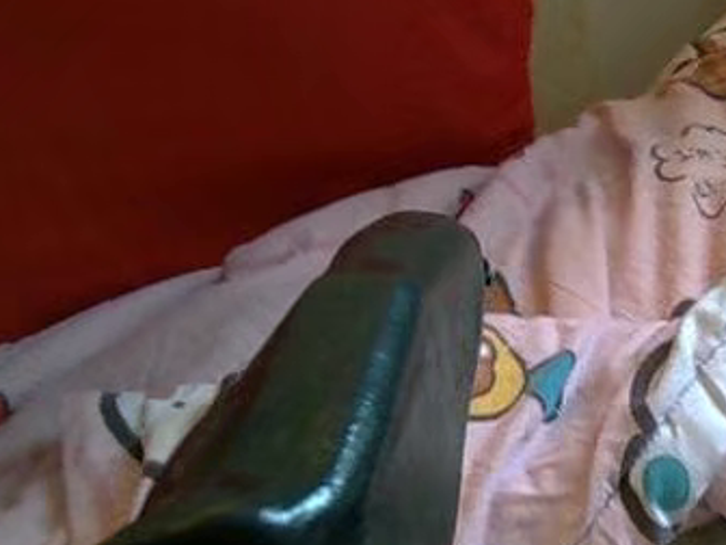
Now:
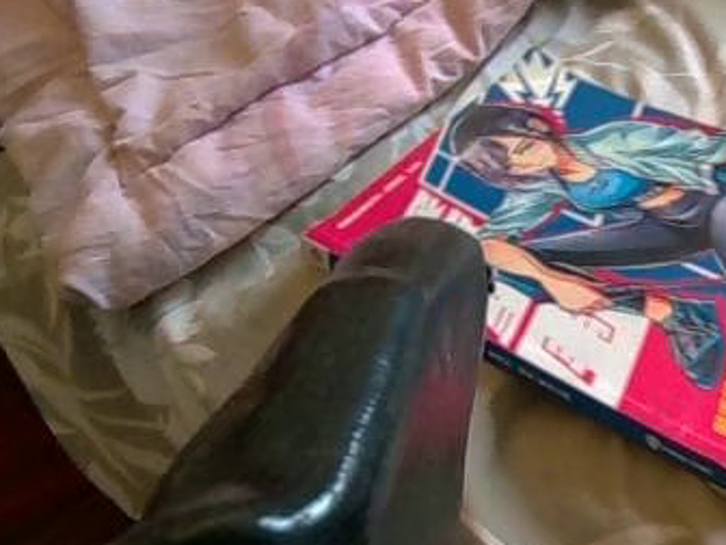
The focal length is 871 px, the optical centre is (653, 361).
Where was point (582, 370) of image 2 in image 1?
out of view
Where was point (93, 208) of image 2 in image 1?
out of view
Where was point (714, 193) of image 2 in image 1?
out of view
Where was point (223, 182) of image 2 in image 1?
out of view
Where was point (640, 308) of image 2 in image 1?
out of view
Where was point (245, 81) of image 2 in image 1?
out of view
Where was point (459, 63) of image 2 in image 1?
out of view
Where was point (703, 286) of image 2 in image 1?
out of view
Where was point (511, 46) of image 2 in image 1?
out of view
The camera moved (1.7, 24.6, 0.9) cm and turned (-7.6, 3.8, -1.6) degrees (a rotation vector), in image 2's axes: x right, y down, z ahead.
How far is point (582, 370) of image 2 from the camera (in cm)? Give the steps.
In image 1: out of view, so can't triangulate
Depth ~ 29.2 cm
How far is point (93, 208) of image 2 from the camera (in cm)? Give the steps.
In image 1: out of view, so can't triangulate
Depth ~ 35.4 cm
